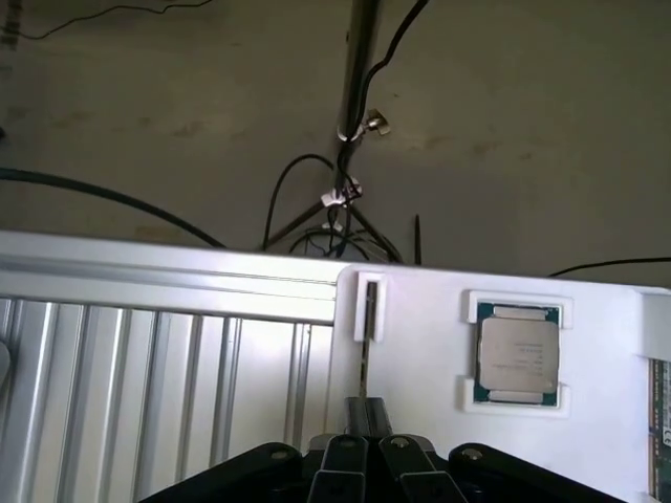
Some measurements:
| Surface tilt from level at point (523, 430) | 1° |
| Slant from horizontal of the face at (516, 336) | 3° |
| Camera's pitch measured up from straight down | 7° |
